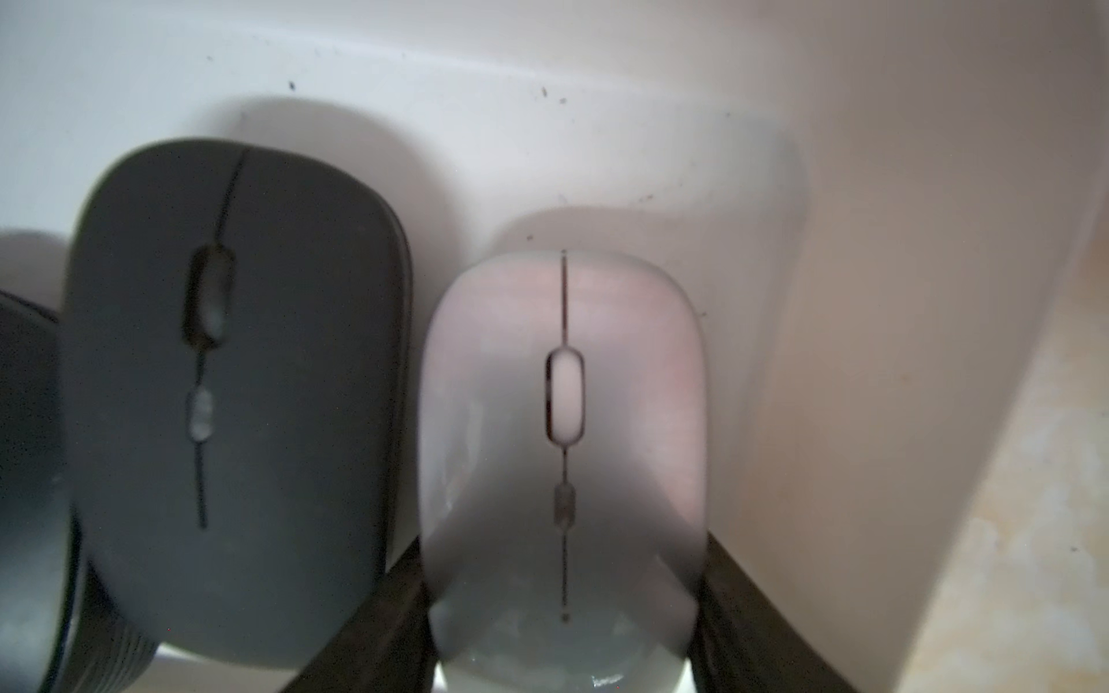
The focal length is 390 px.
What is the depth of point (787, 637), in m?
0.062
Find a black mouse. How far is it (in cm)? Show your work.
Location: (240, 278)
Edges: (206, 655), (251, 147)
Apparent size = sqrt((251 - 206)^2 + (655 - 147)^2) = 510 px
Physical size ≈ 9.5 cm
Depth = focal length * physical size / apparent size = 390 * 9.5 / 510 = 7.3 cm
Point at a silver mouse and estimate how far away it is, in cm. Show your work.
Location: (564, 400)
Edges: (419, 472), (706, 472)
Apparent size = 706 - 419 = 287 px
Physical size ≈ 5.3 cm
Depth = focal length * physical size / apparent size = 390 * 5.3 / 287 = 7.2 cm
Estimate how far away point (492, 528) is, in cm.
7.1
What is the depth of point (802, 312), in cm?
8.9
